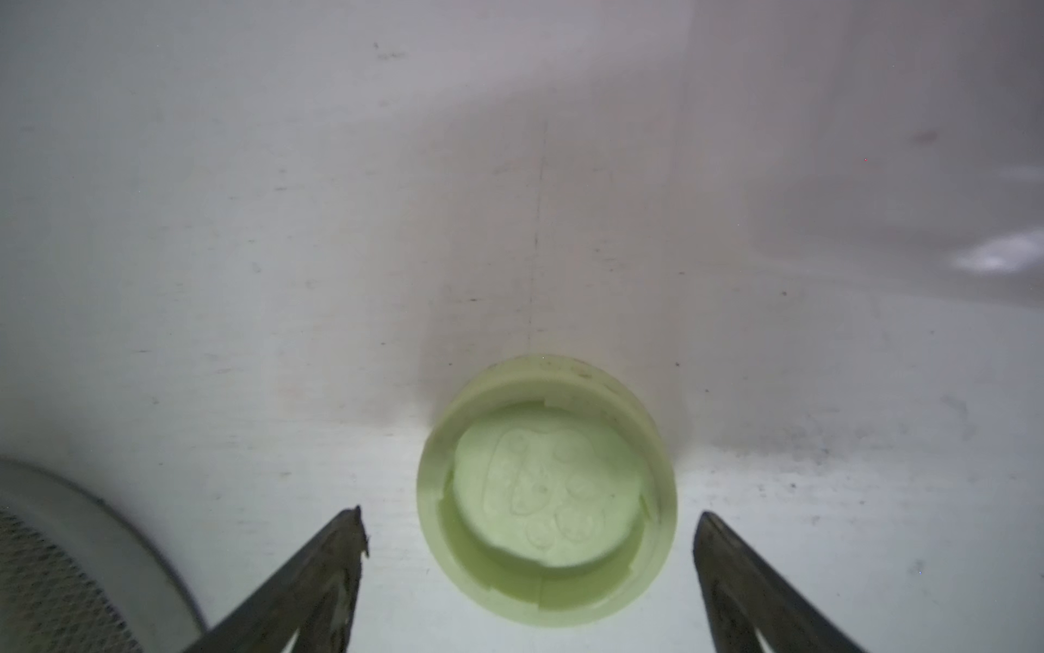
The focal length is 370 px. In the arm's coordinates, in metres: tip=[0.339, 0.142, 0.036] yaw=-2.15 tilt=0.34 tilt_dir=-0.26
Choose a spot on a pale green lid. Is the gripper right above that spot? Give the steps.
Pale green lid: pixel (547, 492)
Where the gripper would land: (536, 481)
Error right in the image ≈ 0.004 m
Error up in the image ≈ -0.004 m
Image right, in the arm's axes = (cos(yaw), sin(yaw)) = (cos(-2.15), sin(-2.15)) = (-0.547, -0.837)
Image up, in the arm's axes = (-sin(yaw), cos(yaw)) = (0.837, -0.547)
Move = error right × image right + error up × image up = 0.004 × (-0.547, -0.837) + (-0.004) × (0.837, -0.547) = (-0.006, -0.001) m
New position = tip + move = (0.339, 0.142) + (-0.006, -0.001) = (0.333, 0.141) m
Length of the move = √((-0.006)² + (-0.001)²) = 0.006 m
Lined up (within 0.02 m)? 0.006 < 0.02, so yes
